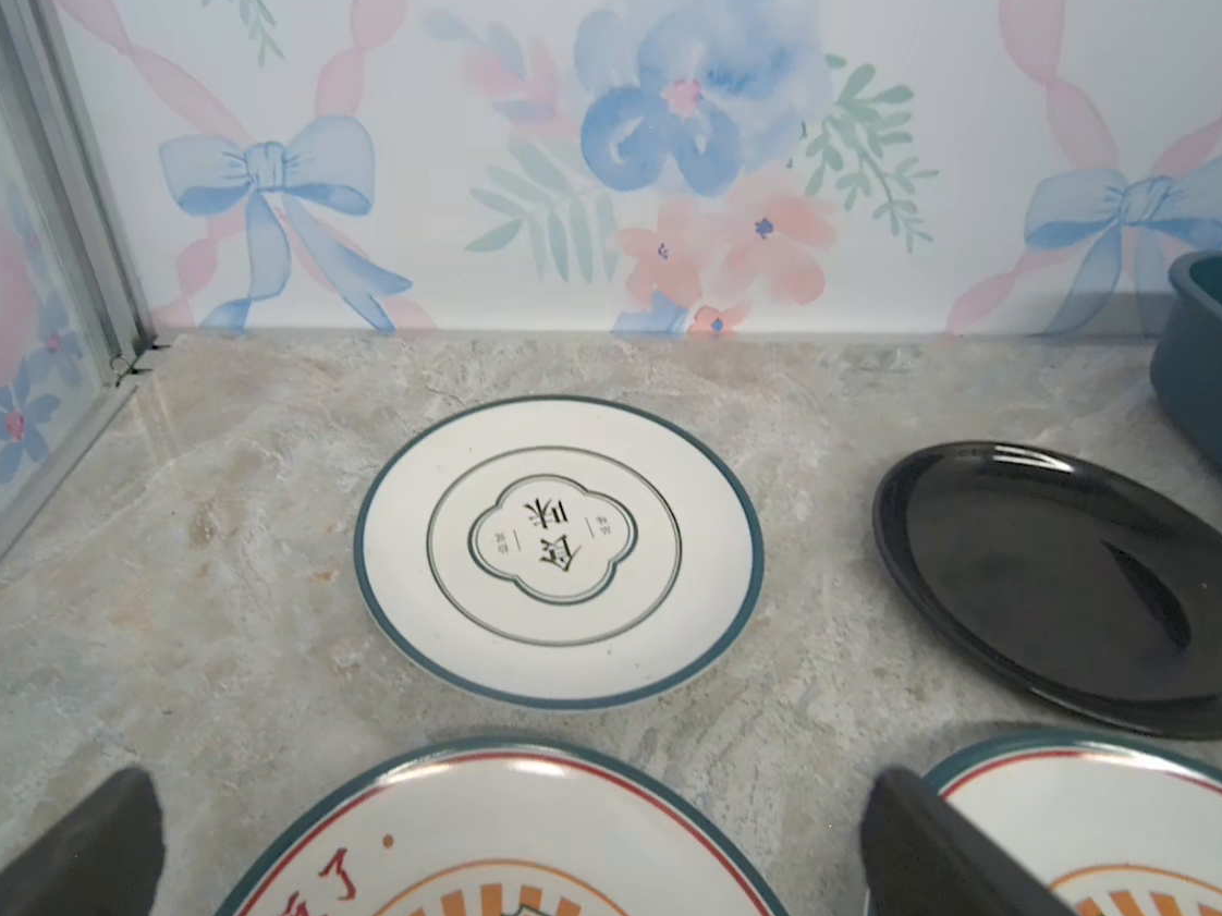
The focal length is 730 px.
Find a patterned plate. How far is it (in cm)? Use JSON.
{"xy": [553, 529], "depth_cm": 34.1}
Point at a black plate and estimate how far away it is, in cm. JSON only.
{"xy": [1062, 571], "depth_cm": 31.9}
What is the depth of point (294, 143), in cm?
47.1
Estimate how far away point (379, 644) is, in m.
0.299
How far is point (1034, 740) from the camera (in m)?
0.246
